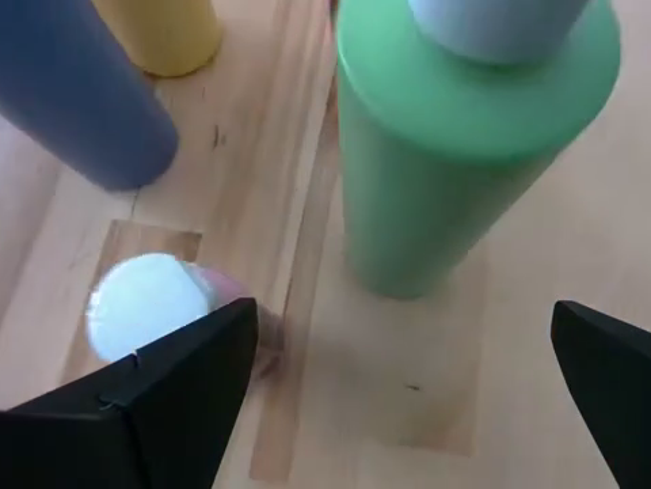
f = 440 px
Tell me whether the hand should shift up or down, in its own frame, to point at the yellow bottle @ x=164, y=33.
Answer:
It's up in the gripper's frame.
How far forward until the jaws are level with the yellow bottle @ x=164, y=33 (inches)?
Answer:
5.2 in ahead.
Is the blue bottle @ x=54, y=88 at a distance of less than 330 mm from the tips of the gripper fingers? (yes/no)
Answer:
yes
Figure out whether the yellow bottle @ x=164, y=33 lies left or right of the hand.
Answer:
Left, as far as I can tell.
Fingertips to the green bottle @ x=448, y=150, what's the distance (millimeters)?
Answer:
It's 51 mm.
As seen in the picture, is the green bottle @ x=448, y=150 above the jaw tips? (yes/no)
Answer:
Yes.
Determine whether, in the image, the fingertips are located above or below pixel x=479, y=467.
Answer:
The fingertips appear above pixel x=479, y=467 in the image.
